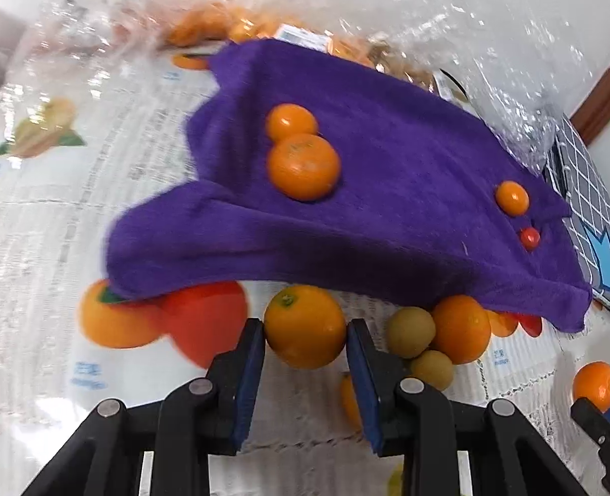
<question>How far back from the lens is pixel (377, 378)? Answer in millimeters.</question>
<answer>Depth: 81 mm.</answer>
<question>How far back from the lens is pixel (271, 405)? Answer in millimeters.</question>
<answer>Depth: 125 mm.</answer>
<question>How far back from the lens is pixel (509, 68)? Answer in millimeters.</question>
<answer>Depth: 264 mm.</answer>
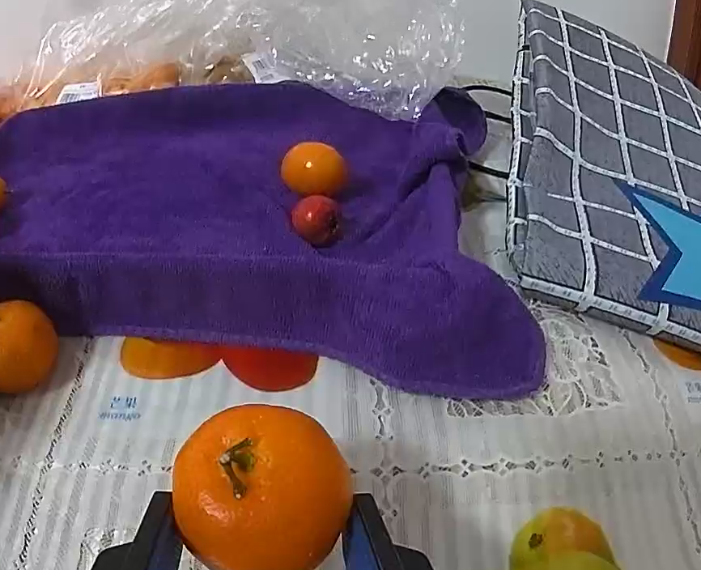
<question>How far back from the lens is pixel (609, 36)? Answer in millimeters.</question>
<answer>Depth: 361 mm.</answer>
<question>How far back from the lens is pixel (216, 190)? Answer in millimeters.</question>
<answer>Depth: 276 mm.</answer>
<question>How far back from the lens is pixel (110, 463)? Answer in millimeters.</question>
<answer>Depth: 151 mm.</answer>
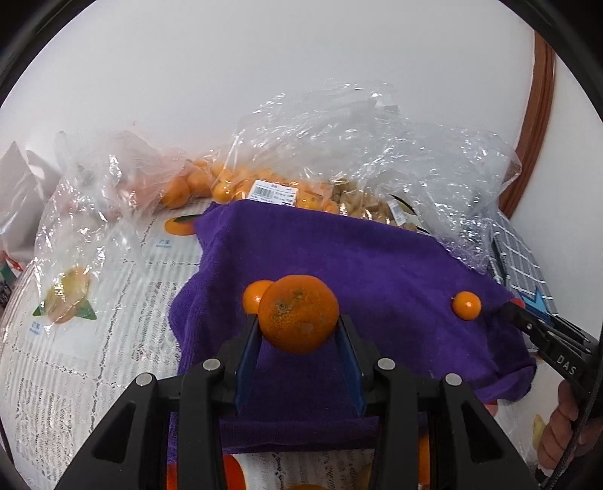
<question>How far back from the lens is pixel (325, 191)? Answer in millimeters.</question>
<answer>Depth: 292 mm.</answer>
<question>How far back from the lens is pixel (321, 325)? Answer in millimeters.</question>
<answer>Depth: 103 mm.</answer>
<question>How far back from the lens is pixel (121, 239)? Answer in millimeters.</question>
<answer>Depth: 176 mm.</answer>
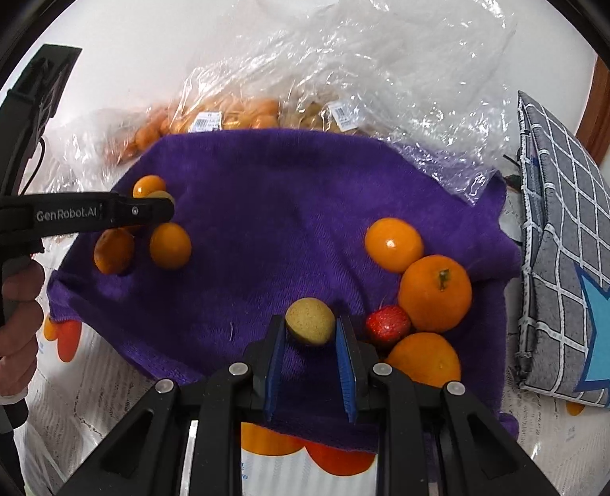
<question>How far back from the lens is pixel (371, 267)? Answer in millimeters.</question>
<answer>Depth: 150 mm.</answer>
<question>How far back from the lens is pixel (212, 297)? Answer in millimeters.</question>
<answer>Depth: 148 mm.</answer>
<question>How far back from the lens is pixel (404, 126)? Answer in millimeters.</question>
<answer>Depth: 174 mm.</answer>
